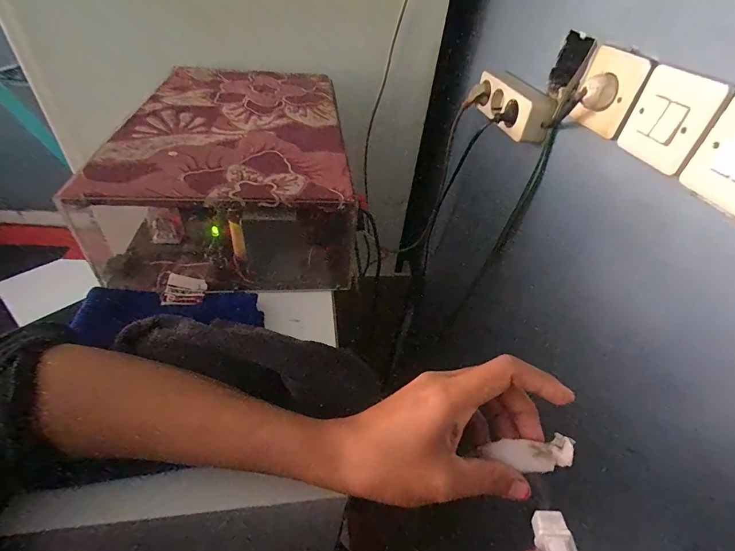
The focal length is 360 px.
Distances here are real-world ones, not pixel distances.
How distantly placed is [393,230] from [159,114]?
0.552m

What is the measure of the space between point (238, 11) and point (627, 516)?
1454mm

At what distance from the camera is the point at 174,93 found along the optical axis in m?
0.501

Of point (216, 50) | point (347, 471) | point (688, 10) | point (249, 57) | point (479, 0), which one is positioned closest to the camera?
point (347, 471)

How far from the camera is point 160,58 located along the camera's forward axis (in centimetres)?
94.3

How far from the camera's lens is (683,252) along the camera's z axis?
1.114ft

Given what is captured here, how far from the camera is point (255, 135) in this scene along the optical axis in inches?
16.52

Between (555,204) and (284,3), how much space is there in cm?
123.5

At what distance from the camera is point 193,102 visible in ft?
1.614

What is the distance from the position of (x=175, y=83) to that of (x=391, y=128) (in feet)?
1.276

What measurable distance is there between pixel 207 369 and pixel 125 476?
0.280ft

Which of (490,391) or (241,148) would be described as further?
(241,148)

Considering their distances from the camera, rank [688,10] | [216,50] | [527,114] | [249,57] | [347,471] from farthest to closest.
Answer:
1. [249,57]
2. [216,50]
3. [527,114]
4. [688,10]
5. [347,471]

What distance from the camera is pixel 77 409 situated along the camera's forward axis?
0.221 metres

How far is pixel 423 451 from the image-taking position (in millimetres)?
202

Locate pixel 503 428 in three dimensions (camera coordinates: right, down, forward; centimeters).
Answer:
(9.0, 10.1, 23.9)

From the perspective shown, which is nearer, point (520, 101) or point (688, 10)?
point (688, 10)

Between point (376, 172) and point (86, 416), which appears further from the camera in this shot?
point (376, 172)

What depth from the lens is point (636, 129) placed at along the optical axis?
0.373 meters

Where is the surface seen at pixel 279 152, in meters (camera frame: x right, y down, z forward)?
(-0.095, -0.133, 0.389)

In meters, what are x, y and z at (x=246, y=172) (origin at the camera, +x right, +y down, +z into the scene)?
(-0.119, -0.102, 0.358)

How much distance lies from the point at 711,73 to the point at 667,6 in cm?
9.3

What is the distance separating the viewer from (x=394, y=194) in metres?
0.833
